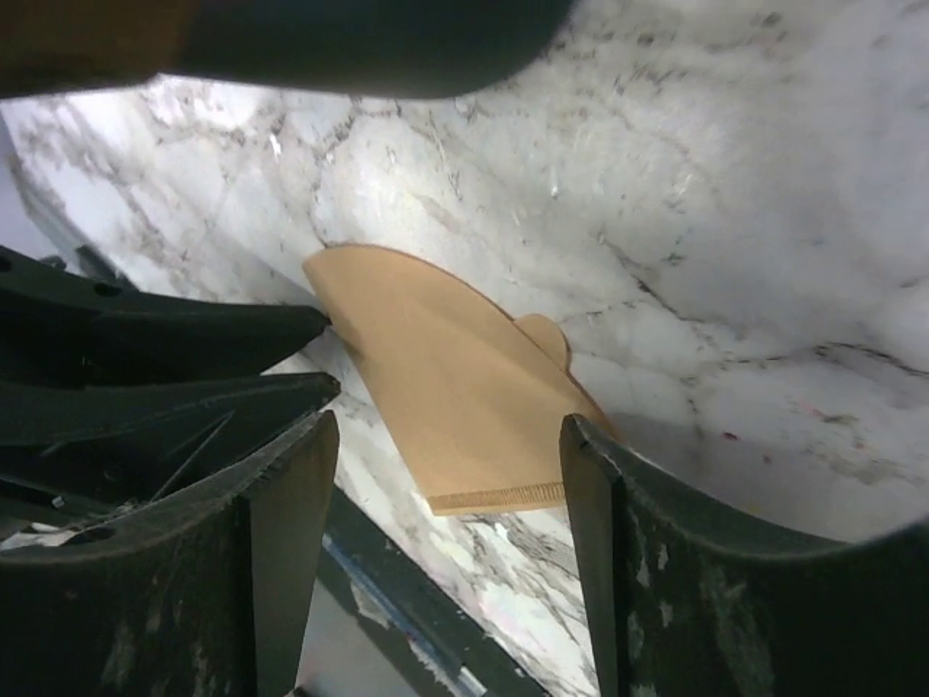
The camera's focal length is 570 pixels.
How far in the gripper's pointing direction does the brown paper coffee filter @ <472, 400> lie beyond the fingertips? Around 2.9 cm to go.
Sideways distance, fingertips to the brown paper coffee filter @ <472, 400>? Roughly 0.7 cm right.
